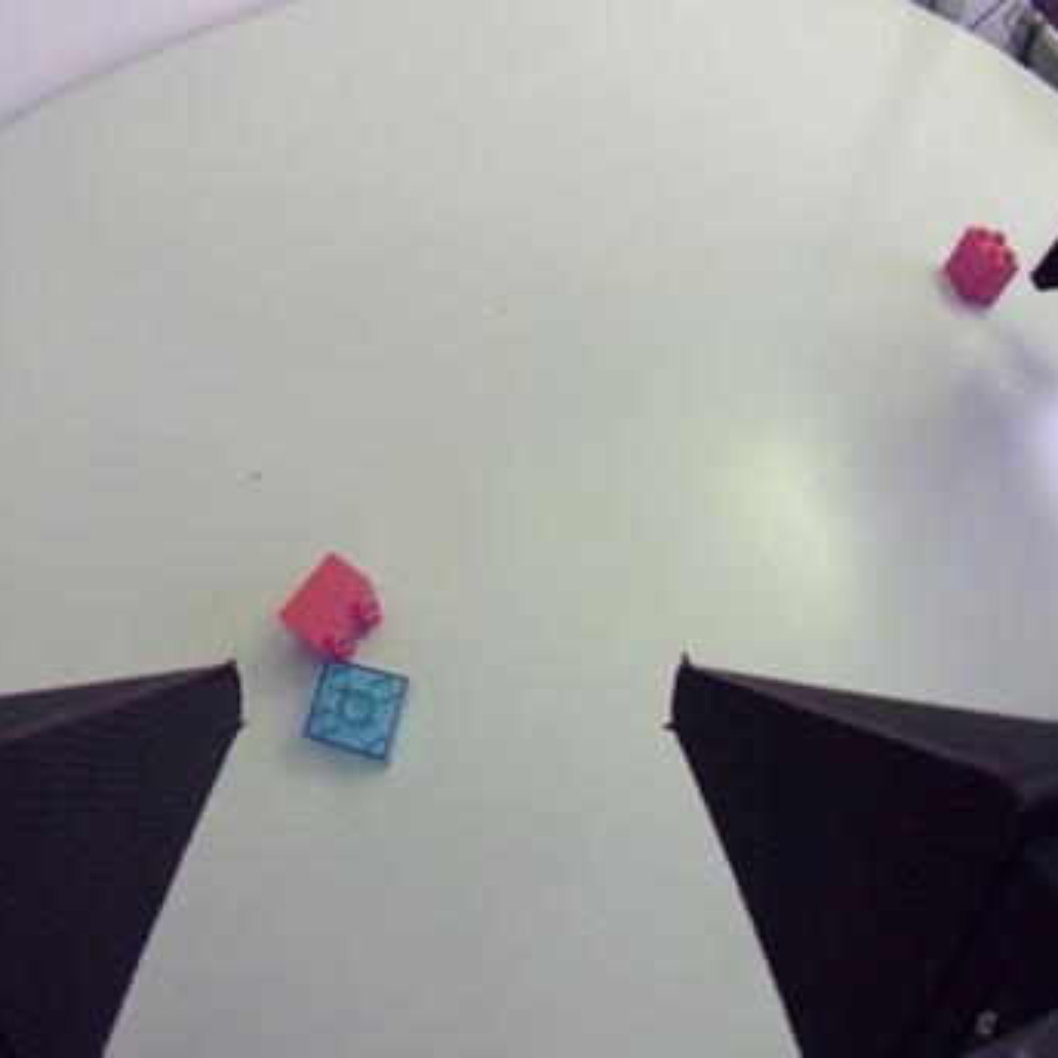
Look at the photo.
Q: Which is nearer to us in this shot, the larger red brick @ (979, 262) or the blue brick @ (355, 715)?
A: The blue brick
